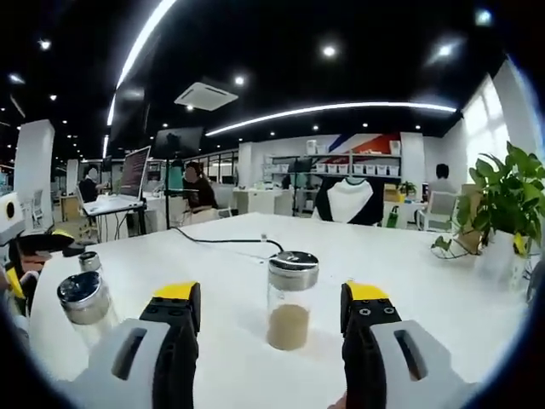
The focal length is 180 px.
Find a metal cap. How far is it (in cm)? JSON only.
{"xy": [292, 268], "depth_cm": 16.3}
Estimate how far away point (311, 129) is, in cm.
510.8
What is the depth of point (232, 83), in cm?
265.8
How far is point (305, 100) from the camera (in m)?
3.47
